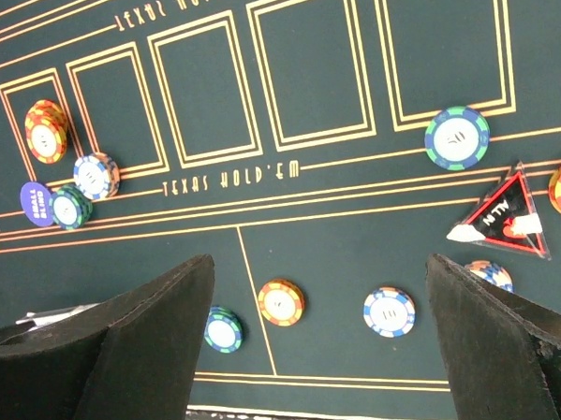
- Looking at this photo, what's the depth of the surface at column 470, row 140?
A) 9.8 in B) 65.5 in C) 18.5 in D) 34.8 in
- A
- Could you estimate how far the surface at column 475, row 60 is from the camera?
A) 15.3 in B) 9.7 in
- B
- What distance separates the surface at column 91, row 39 from the camera?
A) 14.2 in B) 94.5 in C) 50.2 in D) 26.7 in
- A
- Ranking the surface at column 350, row 269 and the surface at column 116, row 340 by distance from the camera, which comes out farther?
A) the surface at column 116, row 340 B) the surface at column 350, row 269
- B
- Please tell me the depth of the surface at column 168, row 32 as seen from the camera.
A) 12.9 in B) 6.3 in C) 3.1 in
- A
- Estimate depth: the surface at column 294, row 352.
A) 68.9 in B) 31.6 in C) 14.5 in
- C
- Please give distance of the surface at column 294, row 352 from the surface at column 168, row 32.
A) 11.4 in B) 22.9 in
- A
